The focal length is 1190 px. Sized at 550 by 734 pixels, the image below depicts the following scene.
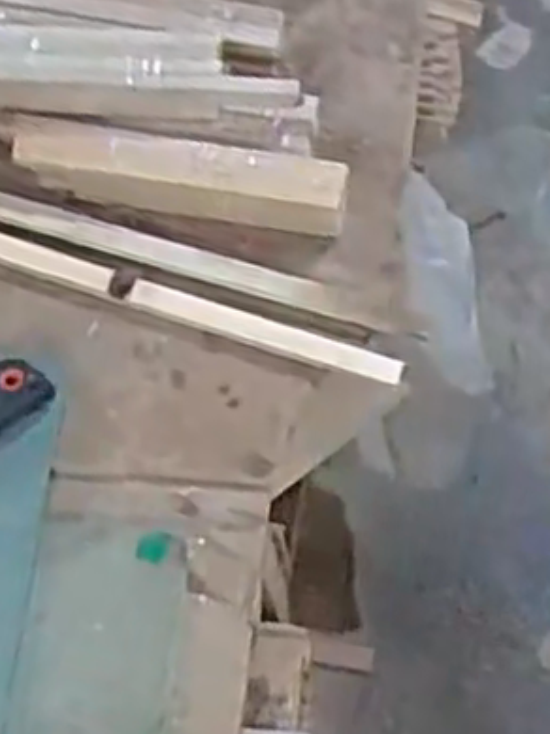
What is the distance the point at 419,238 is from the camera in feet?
3.831

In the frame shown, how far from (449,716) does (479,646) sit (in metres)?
0.085

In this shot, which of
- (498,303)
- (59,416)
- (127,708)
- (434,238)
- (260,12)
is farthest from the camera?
(498,303)

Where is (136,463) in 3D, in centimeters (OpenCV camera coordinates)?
(-6.8, 4.8, 59.6)

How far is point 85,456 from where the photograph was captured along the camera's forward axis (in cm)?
59.9

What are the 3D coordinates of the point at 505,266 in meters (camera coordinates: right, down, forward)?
(0.298, -0.130, 1.533)

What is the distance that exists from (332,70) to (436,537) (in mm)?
788

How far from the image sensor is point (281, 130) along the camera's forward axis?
2.074 feet

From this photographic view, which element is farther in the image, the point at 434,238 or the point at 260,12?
the point at 434,238

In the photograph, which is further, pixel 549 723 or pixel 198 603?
pixel 549 723

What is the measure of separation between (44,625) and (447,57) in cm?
78.8

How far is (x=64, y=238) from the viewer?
0.634 meters

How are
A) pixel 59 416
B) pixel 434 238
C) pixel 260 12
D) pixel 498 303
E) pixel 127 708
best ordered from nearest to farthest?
pixel 127 708, pixel 59 416, pixel 260 12, pixel 434 238, pixel 498 303

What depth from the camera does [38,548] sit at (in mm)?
580

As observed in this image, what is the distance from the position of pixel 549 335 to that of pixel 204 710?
3.410 feet

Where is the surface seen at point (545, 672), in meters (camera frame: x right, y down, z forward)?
(0.304, 0.345, 1.301)

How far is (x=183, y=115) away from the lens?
632mm

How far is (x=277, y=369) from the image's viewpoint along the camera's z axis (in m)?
0.615

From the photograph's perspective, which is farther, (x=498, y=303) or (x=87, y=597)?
(x=498, y=303)

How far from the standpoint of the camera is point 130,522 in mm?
574

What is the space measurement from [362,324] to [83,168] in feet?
0.536

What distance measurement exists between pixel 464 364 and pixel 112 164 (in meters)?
0.588

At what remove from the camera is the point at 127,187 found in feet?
2.086
